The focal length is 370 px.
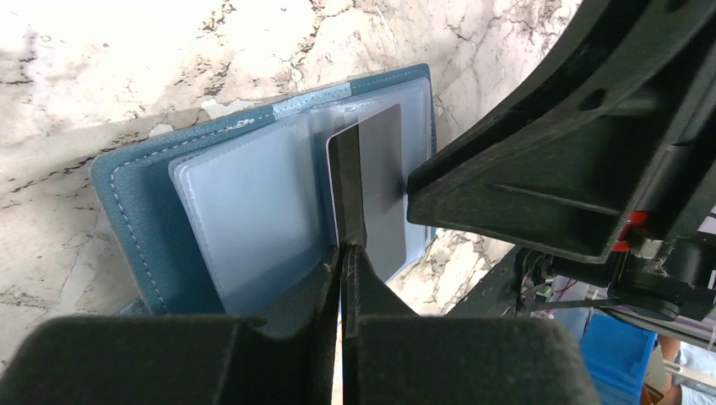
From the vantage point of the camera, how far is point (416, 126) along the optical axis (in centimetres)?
17.9

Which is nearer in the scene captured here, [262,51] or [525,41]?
[262,51]

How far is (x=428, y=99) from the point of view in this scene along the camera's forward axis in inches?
7.12

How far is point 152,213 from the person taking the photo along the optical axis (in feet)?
0.328

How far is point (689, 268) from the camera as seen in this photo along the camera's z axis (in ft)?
1.059

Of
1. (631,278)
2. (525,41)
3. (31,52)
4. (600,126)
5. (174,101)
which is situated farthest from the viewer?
(631,278)

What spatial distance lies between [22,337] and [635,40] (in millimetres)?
196

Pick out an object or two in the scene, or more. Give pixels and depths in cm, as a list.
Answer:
- open card holder (122, 199): 9.4 cm
- grey credit card (382, 186): 16.5 cm

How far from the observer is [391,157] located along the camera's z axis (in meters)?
0.167

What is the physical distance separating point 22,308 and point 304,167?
8.7 cm

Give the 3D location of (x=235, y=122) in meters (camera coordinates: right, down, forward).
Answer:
(-0.039, -0.027, 0.115)

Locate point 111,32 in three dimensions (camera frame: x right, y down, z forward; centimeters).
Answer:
(-6.5, -4.5, 9.3)

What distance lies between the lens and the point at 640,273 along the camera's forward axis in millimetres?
340

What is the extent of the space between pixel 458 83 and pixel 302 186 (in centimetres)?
13.4

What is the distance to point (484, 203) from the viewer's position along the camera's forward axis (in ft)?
0.501

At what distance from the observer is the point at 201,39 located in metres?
0.110

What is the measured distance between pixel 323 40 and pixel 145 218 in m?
0.092

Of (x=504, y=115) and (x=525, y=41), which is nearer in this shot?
(x=504, y=115)
